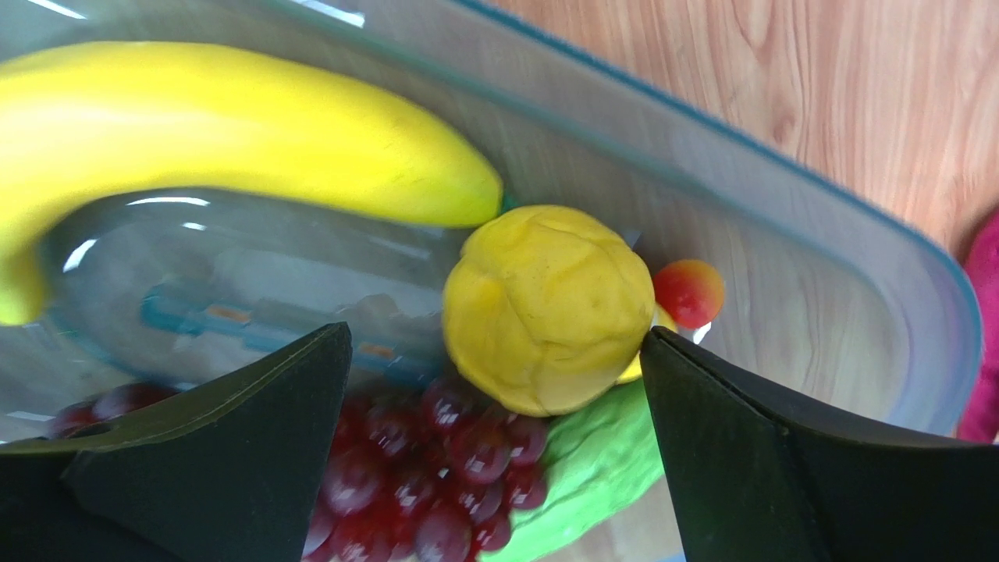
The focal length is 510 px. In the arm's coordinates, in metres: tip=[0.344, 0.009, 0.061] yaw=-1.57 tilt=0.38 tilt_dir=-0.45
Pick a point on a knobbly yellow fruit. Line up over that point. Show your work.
Knobbly yellow fruit: at (549, 311)
Going straight down, the gripper lands at: (490, 337)
Offset right in the picture ≈ 0.015 m
Offset up in the picture ≈ 0.015 m
Picture right, in the arm's axes = (cos(yaw), sin(yaw)) = (cos(-1.57), sin(-1.57)) = (0.001, -1.000)
Picture up, in the arm's axes = (-sin(yaw), cos(yaw)) = (1.000, 0.001)
Move = offset right * picture right + offset up * picture up = 0.015 * (0.001, -1.000) + 0.015 * (1.000, 0.001) = (0.015, -0.015) m
Target = tip + move = (0.344, 0.009) + (0.015, -0.015) = (0.359, -0.006) m
Distance to move = sqrt(0.015^2 + (-0.015)^2) = 0.021 m
Already lined up (within 0.02 m)? 0.021 >= 0.02, so no
